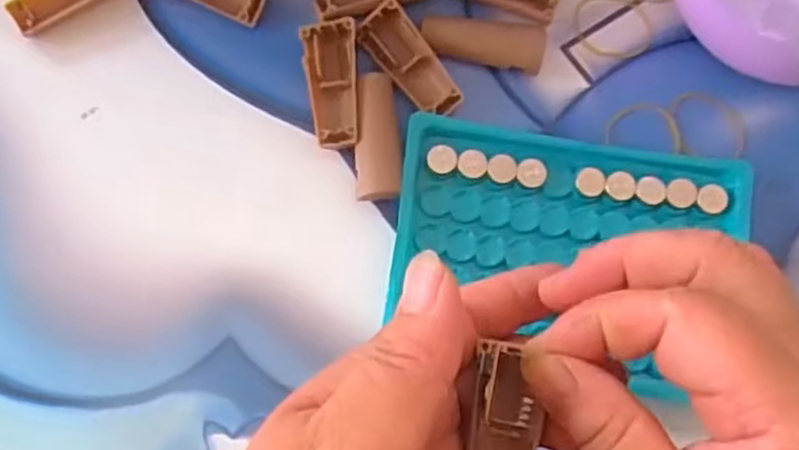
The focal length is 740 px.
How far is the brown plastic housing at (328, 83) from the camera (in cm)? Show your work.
Endpoints: (325, 21), (339, 149)
Real size ~ 5.0 cm
Size in the image = sqrt((339 - 325)**2 + (149 - 21)**2) = 129 px
Distance from the camera = focal length * real size / size in the image = 740 * 5.0 / 129 = 28.7 cm
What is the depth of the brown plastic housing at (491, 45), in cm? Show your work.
Endpoints: (420, 31), (545, 52)
Real size ~ 5.1 cm
Size in the image = sqrt((545 - 420)**2 + (52 - 31)**2) = 127 px
Distance from the camera = focal length * real size / size in the image = 740 * 5.1 / 127 = 29.7 cm
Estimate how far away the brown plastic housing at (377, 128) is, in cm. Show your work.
Endpoints: (377, 72), (377, 200)
Real size ~ 5.0 cm
Size in the image = 200 - 72 = 128 px
Distance from the camera = focal length * real size / size in the image = 740 * 5.0 / 128 = 28.9 cm
